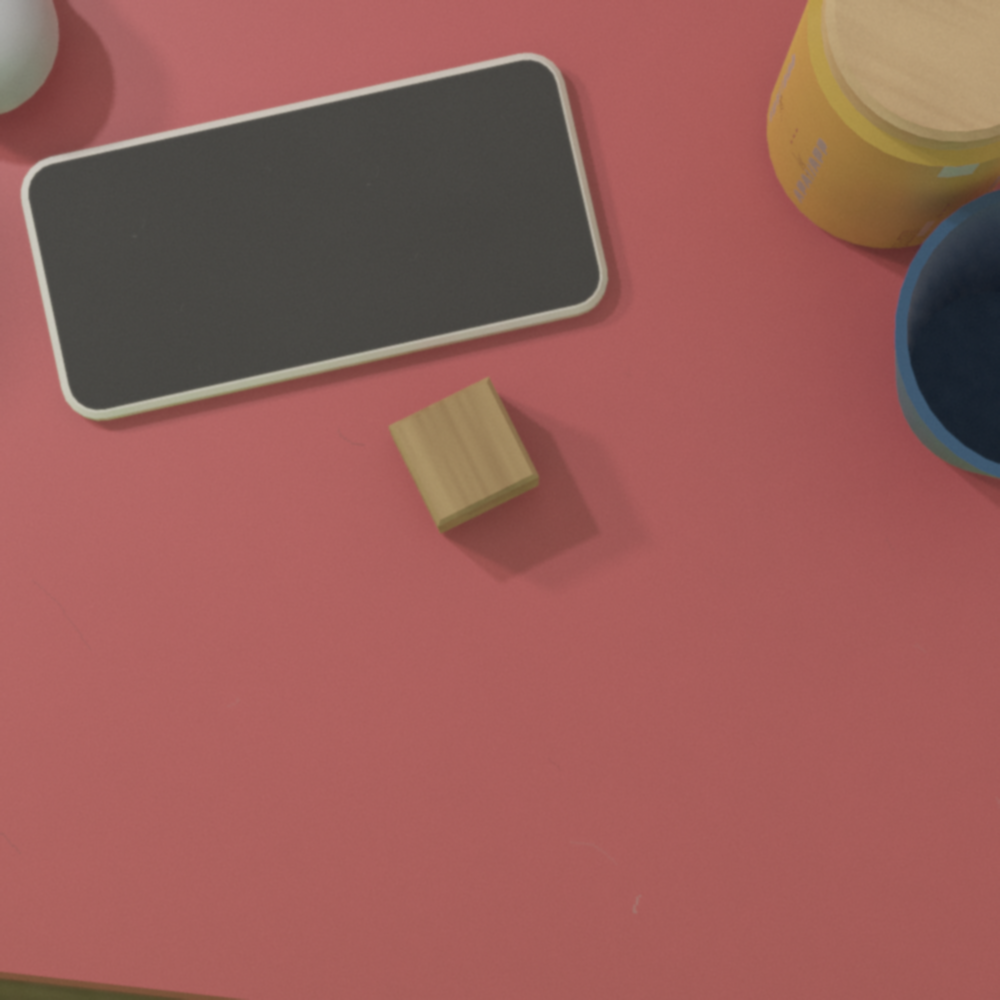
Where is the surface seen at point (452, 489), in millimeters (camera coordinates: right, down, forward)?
(-12, -3, 887)

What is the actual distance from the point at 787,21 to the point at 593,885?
0.793ft

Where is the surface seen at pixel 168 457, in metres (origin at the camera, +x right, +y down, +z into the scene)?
(-0.090, -0.012, 0.918)

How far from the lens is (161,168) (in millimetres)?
916

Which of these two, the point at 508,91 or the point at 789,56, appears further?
the point at 508,91

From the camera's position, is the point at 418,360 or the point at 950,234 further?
the point at 418,360

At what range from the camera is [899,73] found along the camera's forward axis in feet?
2.539

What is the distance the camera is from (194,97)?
0.926 meters

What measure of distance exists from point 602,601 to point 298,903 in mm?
115

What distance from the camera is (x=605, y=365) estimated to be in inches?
36.21

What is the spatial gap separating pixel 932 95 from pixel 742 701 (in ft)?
0.672

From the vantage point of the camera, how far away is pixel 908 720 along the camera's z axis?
912mm

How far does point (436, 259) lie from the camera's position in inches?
35.97

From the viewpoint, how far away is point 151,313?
91.3 cm

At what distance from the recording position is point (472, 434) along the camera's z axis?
0.888m

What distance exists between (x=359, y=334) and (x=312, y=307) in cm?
1.5
